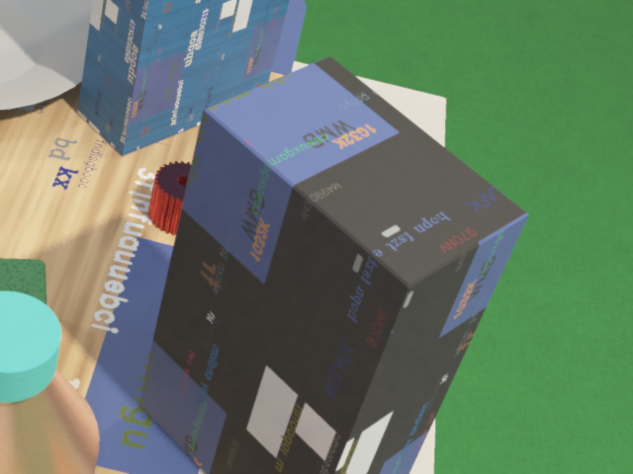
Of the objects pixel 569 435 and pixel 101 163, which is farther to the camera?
pixel 569 435

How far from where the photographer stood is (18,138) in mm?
672

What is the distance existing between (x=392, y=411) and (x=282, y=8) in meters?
0.276

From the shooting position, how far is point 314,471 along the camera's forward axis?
49.7cm

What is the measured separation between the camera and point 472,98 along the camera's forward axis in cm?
185.3

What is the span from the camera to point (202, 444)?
1.792ft

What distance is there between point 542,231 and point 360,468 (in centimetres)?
121.1

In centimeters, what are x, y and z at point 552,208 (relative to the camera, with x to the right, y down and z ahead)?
(30.0, -3.6, 172.1)

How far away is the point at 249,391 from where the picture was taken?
1.663ft

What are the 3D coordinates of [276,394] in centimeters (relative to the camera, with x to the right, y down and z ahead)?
(-1.5, 5.8, 49.5)

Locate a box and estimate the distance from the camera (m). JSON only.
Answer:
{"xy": [320, 281], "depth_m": 0.451}

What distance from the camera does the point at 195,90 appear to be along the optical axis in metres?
0.686

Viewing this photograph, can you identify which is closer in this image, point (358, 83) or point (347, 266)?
point (347, 266)

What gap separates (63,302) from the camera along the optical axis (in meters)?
0.602

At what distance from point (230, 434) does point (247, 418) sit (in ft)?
0.055

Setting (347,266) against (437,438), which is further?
(437,438)

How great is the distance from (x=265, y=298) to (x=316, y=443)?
57 mm

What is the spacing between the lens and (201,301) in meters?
0.507
